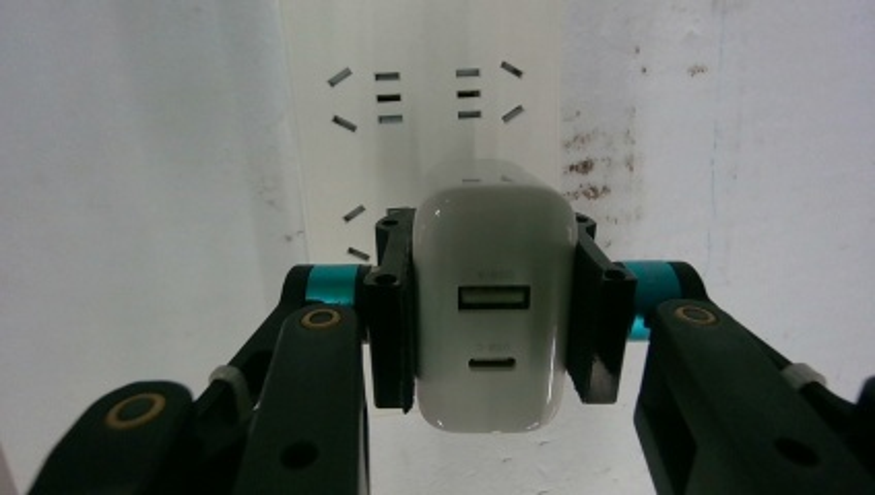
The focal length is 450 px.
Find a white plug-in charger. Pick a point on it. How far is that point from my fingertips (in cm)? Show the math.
Where the fingertips would meet: at (471, 281), depth ≈ 11.2 cm
White plug-in charger: at (494, 223), depth ≈ 8.7 cm
Forward = object depth − fingertip depth = 8.7 − 11.2 = -2.5 cm
Right of the fingertips ≈ 0.2 cm
Down from the fingertips ≈ -1.3 cm
Total distance = √(forward² + right² + down²) = √((-2.5)² + 0.2² + (-1.3)²) = 2.8 cm
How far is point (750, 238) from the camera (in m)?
0.200
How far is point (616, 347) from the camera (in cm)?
8.5
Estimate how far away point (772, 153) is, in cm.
19.1
